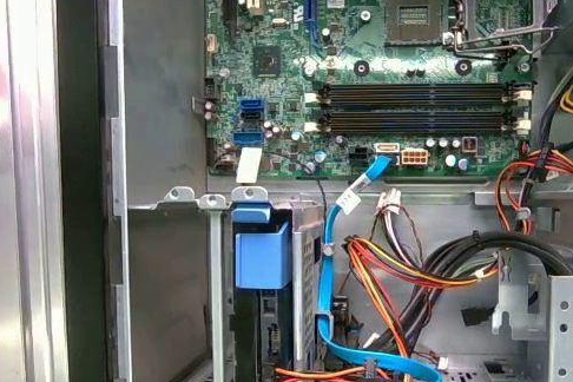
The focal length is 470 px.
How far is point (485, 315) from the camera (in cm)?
36.1
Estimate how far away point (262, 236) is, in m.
0.218
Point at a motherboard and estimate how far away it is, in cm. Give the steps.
Position in the image: (338, 68)
Opposite edges: (206, 56), (529, 56)
Size in the image = 529 - 206 = 323 px
True size ≈ 24.1 cm
Distance = focal length * true size / size in the image = 470 * 24.1 / 323 = 35.1 cm
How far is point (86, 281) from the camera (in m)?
0.208
